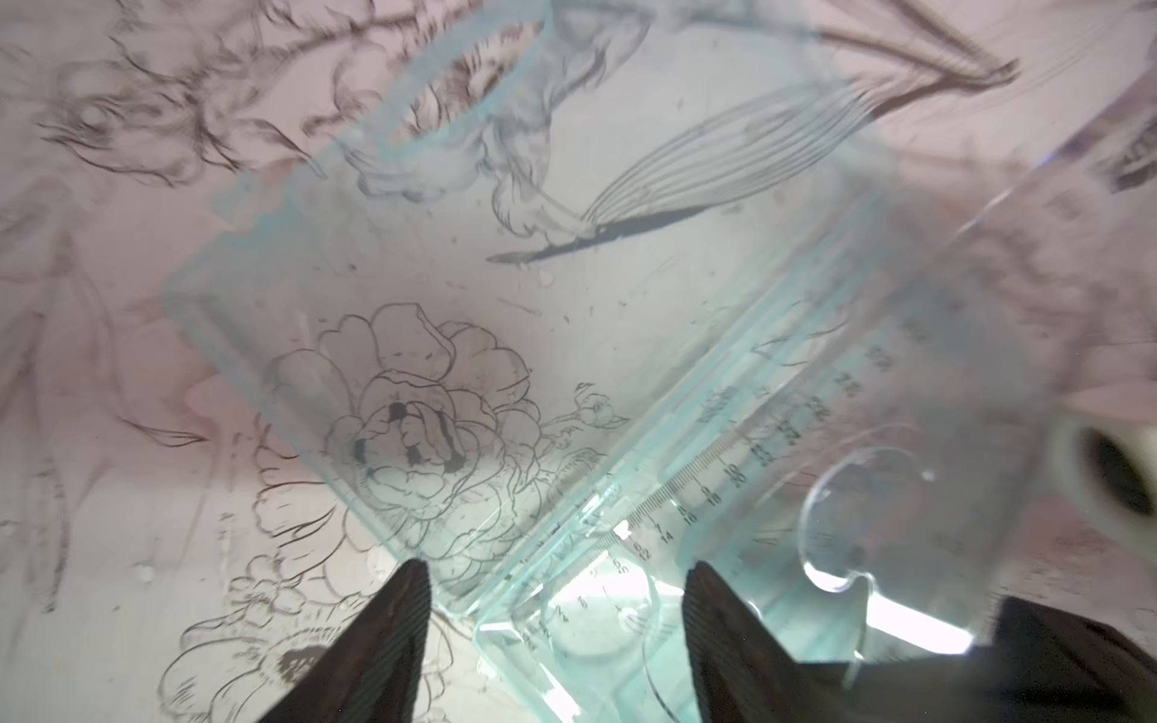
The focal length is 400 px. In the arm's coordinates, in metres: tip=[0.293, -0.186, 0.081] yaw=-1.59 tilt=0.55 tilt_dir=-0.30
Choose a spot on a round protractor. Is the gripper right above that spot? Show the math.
Round protractor: at (596, 616)
Spot straight below the gripper: (532, 499)
Error right in the image ~ 0.026 m
Error up in the image ~ -0.046 m
Image right, in the arm's axes = (cos(yaw), sin(yaw)) = (cos(-1.59), sin(-1.59)) = (-0.019, -1.000)
Image up, in the arm's axes = (-sin(yaw), cos(yaw)) = (1.000, -0.019)
Move = error right * image right + error up * image up = 0.026 * (-0.019, -1.000) + (-0.046) * (1.000, -0.019) = (-0.046, -0.025) m
New position = tip + move = (0.293, -0.186) + (-0.046, -0.025) = (0.247, -0.211) m
Distance to move = sqrt((-0.046)**2 + (-0.025)**2) = 0.052 m
Lined up (within 0.02 m)? 0.052 >= 0.02, so no
